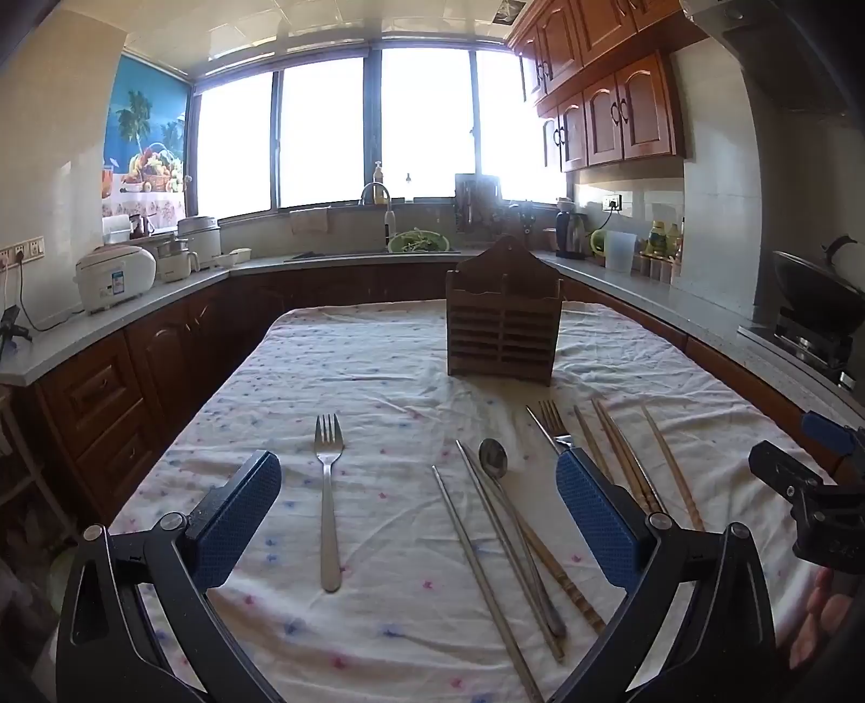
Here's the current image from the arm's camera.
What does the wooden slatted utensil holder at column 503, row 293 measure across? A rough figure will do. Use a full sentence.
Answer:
The true width of the wooden slatted utensil holder at column 503, row 293 is 144 millimetres.
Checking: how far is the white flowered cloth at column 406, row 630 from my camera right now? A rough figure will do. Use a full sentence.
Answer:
The white flowered cloth at column 406, row 630 is at a depth of 143 millimetres.
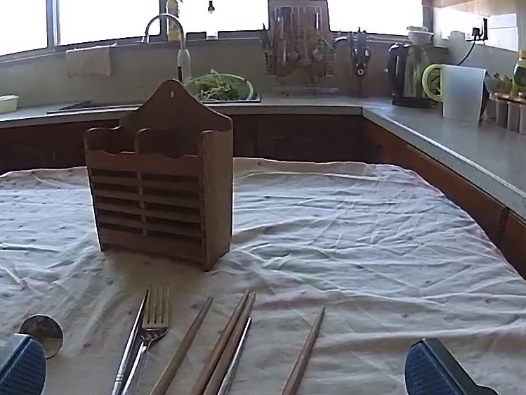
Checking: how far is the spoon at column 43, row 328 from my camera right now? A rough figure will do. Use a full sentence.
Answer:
The spoon at column 43, row 328 is at a depth of 307 millimetres.
